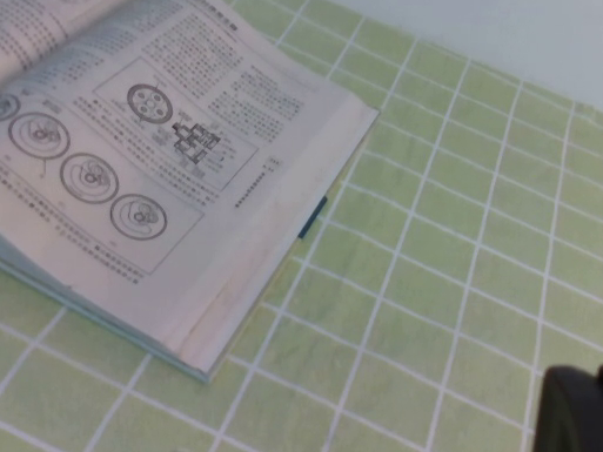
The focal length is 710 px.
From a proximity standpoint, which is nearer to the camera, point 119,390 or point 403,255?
point 119,390

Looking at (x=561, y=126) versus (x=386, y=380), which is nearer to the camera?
(x=386, y=380)

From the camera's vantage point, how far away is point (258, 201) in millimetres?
427

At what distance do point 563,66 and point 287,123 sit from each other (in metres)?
0.271

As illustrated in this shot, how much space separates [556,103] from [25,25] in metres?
0.422

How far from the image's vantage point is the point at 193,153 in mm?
432

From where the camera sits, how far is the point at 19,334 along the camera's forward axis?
33.6cm

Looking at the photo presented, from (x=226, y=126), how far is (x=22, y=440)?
23.0 cm

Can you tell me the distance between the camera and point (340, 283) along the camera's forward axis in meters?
0.413

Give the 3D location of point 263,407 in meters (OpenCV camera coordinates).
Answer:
(-0.018, 0.089, 0.347)

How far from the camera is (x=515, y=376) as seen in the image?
0.405 meters

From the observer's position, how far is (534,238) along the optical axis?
19.20 inches

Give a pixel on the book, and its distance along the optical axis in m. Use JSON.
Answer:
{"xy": [135, 130], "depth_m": 0.420}

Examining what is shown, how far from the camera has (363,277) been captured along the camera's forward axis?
1.384ft

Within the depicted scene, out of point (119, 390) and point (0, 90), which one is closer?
point (119, 390)

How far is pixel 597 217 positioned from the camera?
0.523 m

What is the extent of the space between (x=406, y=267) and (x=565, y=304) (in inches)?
4.24

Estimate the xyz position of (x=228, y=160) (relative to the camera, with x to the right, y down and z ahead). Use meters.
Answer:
(-0.045, -0.041, 0.440)
